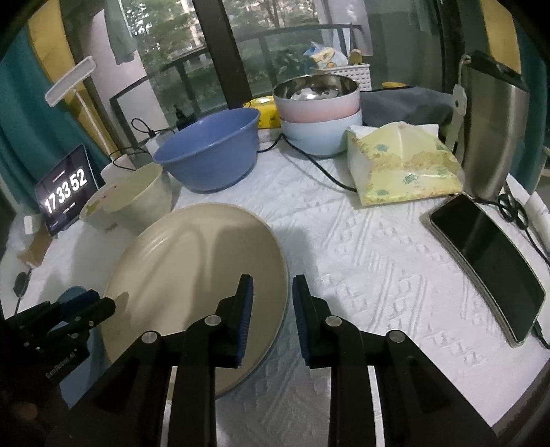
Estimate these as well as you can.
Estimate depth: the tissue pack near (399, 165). around 6.8 in
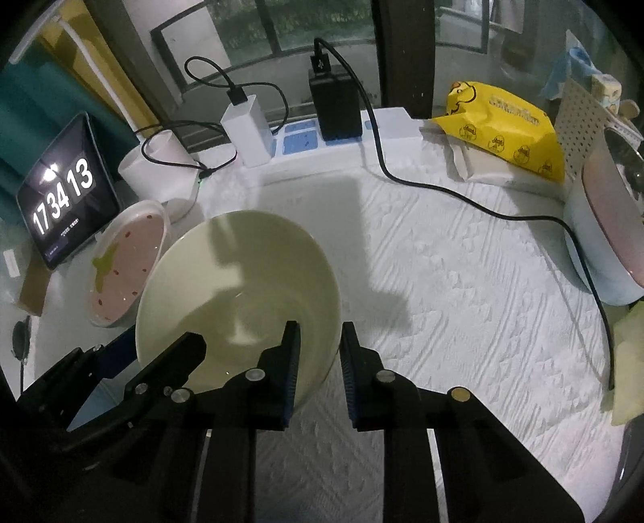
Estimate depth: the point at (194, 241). around 5.5 in
